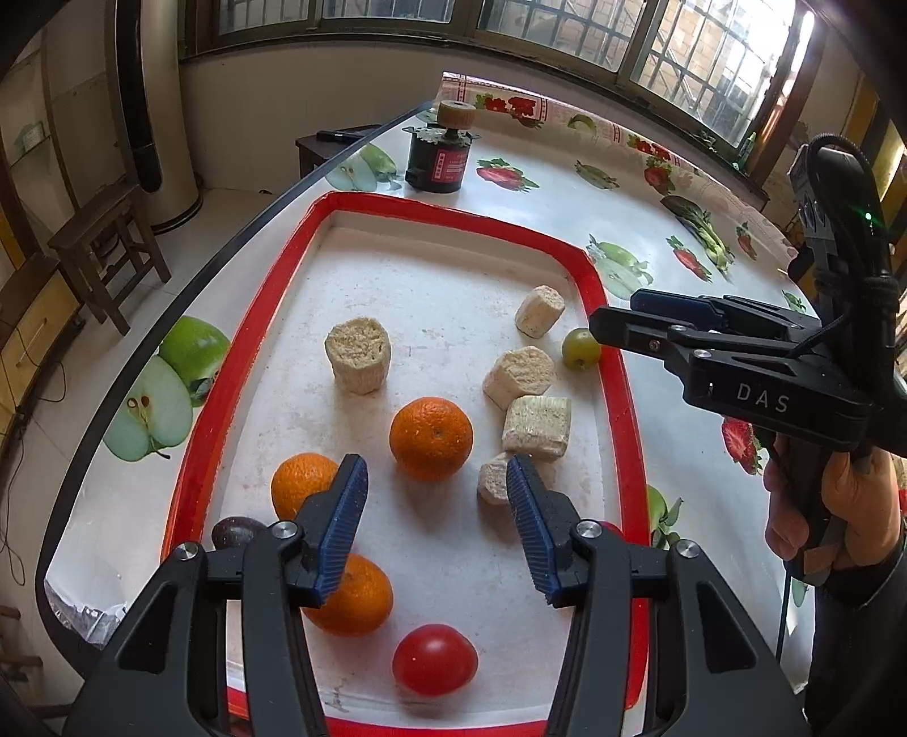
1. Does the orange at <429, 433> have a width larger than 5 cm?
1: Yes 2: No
2
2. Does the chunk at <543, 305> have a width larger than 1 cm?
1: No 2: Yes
2
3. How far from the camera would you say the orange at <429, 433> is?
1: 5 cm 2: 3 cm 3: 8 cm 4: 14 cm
4
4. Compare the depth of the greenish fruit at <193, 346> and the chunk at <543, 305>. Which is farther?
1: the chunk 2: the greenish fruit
1
